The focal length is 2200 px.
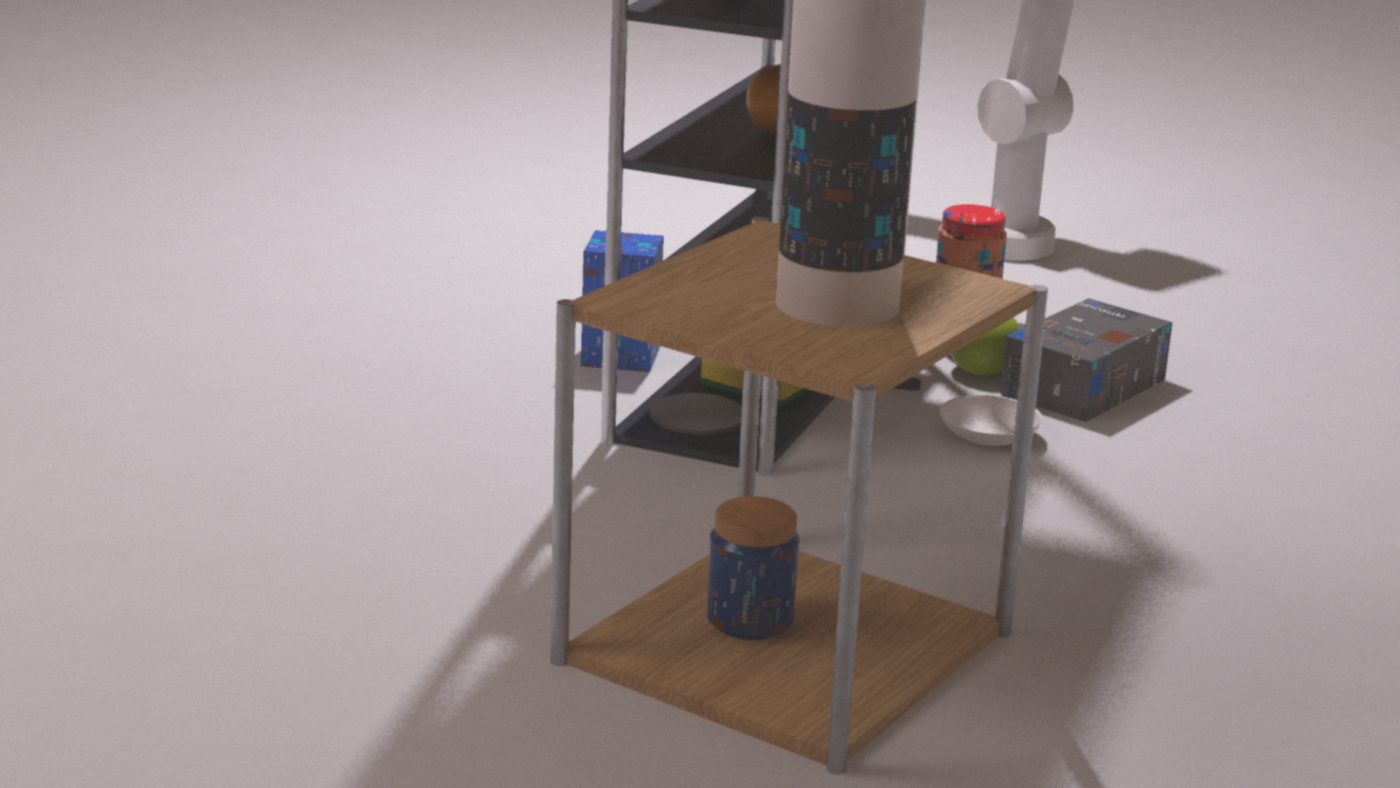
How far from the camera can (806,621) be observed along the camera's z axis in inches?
67.53

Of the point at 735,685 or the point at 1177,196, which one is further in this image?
the point at 1177,196

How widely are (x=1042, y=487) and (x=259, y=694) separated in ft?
2.481

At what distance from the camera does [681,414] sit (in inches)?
82.14

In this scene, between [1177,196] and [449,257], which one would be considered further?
[1177,196]

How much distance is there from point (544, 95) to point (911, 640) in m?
1.677

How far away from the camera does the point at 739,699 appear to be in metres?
1.600

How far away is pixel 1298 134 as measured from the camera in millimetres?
3174

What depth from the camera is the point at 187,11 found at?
141.76 inches

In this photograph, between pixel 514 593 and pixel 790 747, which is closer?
pixel 790 747

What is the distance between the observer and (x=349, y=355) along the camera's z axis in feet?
7.306

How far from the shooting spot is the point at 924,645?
168.7 centimetres

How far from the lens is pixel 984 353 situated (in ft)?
7.249

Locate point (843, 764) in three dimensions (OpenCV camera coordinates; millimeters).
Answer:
(100, 258, 1534)

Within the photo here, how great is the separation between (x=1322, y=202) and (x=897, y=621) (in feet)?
4.542

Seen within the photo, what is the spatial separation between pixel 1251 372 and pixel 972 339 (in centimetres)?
82.7

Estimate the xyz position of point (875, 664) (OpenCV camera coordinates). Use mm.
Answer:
(132, 203, 1657)
